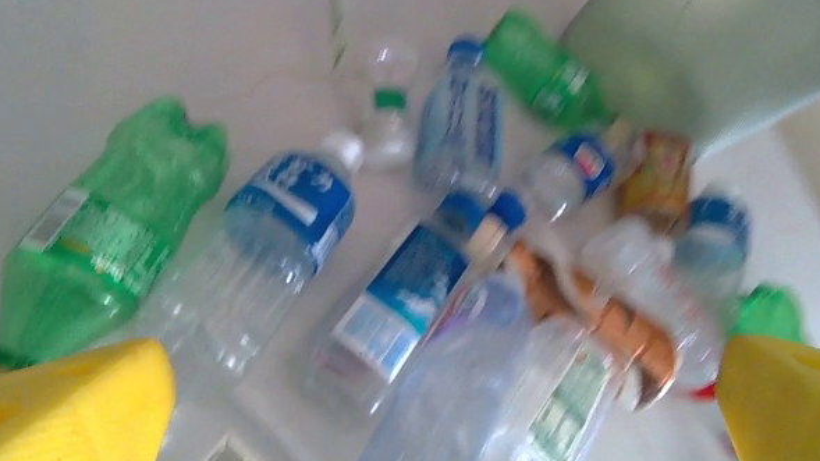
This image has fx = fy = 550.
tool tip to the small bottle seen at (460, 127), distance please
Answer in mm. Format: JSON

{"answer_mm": 301}

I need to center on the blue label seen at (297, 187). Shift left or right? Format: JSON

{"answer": "left"}

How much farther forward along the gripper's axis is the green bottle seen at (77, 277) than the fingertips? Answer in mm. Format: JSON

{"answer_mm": 121}

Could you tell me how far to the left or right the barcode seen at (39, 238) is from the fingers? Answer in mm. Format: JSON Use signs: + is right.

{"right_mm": -176}

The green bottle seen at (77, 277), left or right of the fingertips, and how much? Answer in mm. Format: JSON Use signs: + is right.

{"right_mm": -158}

